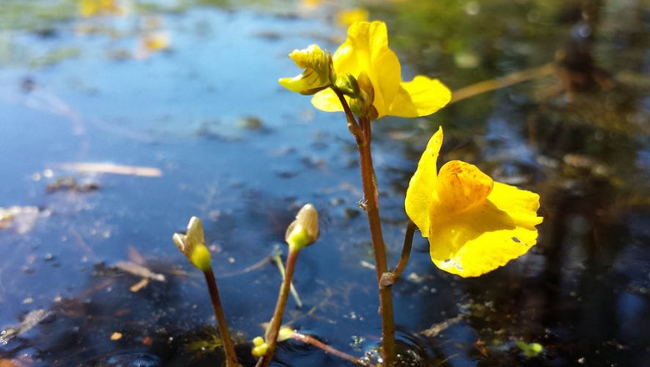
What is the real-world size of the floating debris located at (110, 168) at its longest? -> 1.0 inches
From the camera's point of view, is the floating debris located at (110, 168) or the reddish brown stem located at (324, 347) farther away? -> the floating debris
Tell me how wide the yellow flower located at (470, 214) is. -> 0.8 inches
